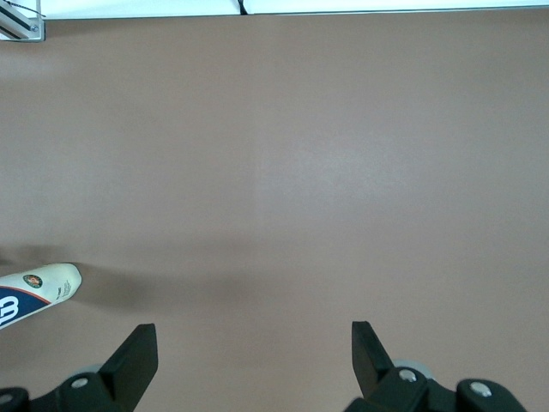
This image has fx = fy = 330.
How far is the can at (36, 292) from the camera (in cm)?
53.6
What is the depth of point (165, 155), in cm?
63.3
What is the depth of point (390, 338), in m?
0.630
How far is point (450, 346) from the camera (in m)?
0.627
